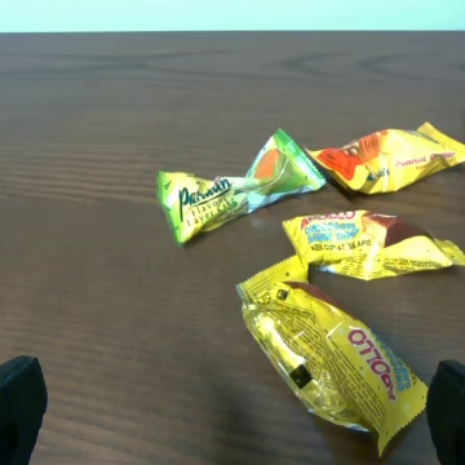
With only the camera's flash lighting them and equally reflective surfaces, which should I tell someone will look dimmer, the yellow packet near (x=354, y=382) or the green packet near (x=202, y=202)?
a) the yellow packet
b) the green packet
b

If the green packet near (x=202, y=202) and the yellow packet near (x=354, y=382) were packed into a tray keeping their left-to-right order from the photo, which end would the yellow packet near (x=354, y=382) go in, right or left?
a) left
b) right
b

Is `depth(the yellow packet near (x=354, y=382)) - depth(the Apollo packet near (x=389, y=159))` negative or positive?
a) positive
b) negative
b

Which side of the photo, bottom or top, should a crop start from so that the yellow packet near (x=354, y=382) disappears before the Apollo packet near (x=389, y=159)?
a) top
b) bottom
b

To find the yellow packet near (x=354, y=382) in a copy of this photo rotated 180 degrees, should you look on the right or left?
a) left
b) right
a

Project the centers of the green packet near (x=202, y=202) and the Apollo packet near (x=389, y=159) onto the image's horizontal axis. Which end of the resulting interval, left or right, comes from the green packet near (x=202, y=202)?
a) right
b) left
b

